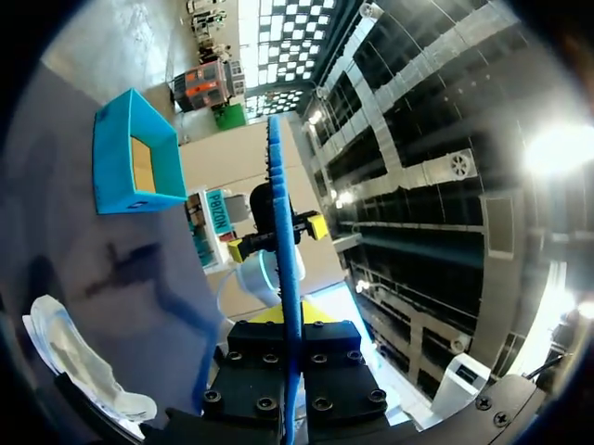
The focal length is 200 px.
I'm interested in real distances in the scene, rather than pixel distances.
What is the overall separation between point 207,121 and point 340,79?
429.9 cm

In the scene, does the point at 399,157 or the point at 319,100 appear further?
the point at 319,100

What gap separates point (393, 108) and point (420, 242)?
11.221 feet

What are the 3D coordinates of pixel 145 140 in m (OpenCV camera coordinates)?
(-0.577, -0.334, 0.534)

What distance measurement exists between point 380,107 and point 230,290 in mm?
5024

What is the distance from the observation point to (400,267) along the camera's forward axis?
5.016m

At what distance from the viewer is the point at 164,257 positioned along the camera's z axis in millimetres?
597

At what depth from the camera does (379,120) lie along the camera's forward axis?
4.121 meters

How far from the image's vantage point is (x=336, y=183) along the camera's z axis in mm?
7014

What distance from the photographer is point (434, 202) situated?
11.893 ft

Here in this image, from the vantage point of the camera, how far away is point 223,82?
271.2cm

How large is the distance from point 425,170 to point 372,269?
12.770ft

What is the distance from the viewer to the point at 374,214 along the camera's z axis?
5.758 m

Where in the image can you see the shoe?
(79, 371)

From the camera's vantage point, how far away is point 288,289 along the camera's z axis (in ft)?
0.262

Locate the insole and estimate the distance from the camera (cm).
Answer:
[283,242], 8.1 cm

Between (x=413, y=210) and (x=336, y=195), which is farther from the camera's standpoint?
(x=336, y=195)

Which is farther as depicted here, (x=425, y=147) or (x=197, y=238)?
(x=425, y=147)

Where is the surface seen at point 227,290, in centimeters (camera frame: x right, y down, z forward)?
(-77.5, 72.9, 208.2)
